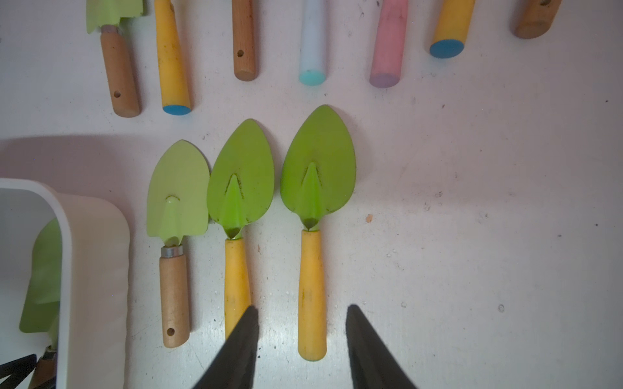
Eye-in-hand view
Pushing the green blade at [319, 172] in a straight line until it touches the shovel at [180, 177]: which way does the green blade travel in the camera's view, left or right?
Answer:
left
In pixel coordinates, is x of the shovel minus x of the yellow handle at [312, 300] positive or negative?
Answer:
negative
